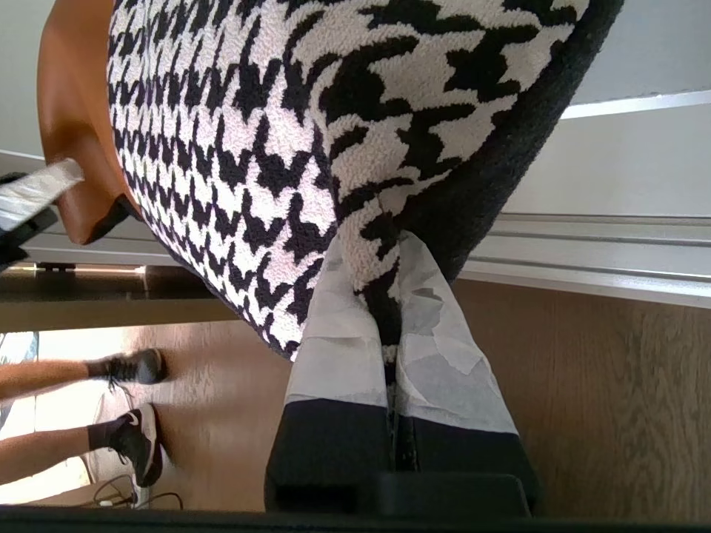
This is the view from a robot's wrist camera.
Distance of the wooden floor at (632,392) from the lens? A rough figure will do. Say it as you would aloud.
sixty-eight centimetres
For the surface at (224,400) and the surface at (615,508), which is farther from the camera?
the surface at (224,400)
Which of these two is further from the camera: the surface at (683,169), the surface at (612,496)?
the surface at (612,496)
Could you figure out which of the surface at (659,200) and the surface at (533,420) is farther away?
the surface at (533,420)
